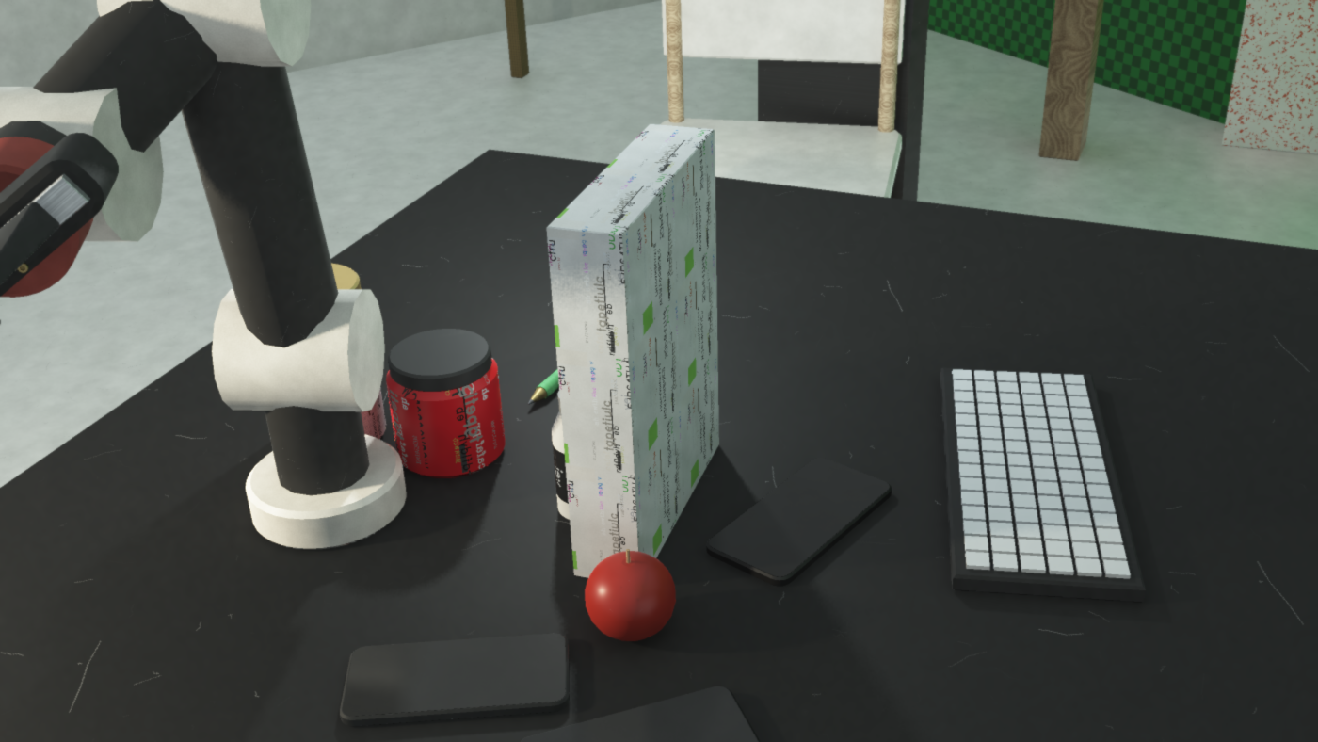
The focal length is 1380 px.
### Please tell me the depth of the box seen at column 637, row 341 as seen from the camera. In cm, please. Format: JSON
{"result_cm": 90.8}

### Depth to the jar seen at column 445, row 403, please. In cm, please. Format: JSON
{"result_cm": 107.8}

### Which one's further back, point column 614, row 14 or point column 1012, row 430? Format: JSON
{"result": "point column 614, row 14"}

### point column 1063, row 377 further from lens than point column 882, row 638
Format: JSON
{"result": true}

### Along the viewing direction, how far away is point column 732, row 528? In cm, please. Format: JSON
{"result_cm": 103.2}

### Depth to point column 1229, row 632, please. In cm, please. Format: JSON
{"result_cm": 92.5}

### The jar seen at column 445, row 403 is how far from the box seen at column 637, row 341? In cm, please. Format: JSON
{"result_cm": 23.3}

